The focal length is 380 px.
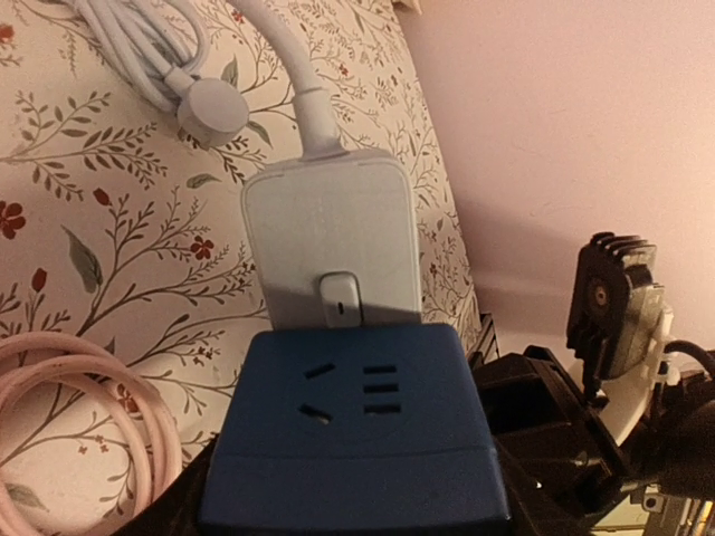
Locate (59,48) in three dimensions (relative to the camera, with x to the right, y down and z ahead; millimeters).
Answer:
(-147, -107, 129)

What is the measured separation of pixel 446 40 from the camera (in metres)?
0.536

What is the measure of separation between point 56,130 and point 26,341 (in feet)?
0.311

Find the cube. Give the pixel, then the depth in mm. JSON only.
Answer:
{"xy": [352, 423], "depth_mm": 73}

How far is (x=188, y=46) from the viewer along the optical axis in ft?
0.625

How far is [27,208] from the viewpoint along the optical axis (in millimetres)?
119

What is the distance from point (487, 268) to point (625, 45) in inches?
17.08

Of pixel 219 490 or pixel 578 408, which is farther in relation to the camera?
pixel 578 408

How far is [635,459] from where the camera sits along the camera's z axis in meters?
0.139

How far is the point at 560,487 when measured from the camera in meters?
0.120

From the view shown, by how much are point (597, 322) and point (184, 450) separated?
0.199 m

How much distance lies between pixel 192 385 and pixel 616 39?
0.658 metres

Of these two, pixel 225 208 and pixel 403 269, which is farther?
pixel 225 208

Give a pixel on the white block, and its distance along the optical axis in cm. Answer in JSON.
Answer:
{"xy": [330, 233], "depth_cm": 9.2}

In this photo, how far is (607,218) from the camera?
50.4 cm

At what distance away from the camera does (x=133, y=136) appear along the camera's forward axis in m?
0.166

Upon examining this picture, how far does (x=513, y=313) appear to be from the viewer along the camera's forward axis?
62.6 cm

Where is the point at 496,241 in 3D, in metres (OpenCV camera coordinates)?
(0.234, -0.035, 0.596)

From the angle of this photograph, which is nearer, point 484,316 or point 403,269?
point 403,269
